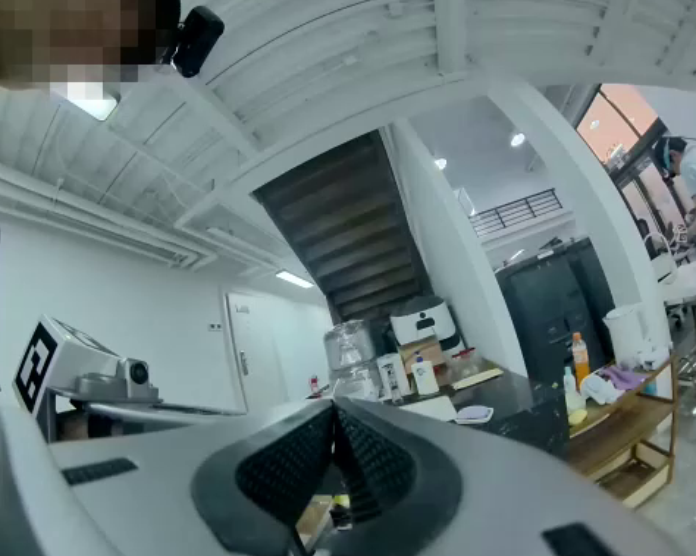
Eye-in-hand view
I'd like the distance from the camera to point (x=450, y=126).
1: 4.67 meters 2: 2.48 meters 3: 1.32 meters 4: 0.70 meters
1

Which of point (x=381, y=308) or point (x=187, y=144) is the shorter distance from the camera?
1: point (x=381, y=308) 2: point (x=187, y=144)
2

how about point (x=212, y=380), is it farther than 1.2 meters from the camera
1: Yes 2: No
1

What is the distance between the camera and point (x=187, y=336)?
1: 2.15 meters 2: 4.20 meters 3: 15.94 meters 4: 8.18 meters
1

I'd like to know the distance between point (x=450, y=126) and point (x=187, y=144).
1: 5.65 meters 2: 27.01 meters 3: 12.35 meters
1

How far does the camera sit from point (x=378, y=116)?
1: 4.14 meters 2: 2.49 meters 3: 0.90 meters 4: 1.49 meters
4

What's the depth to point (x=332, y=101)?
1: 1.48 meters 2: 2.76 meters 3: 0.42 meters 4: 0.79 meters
1

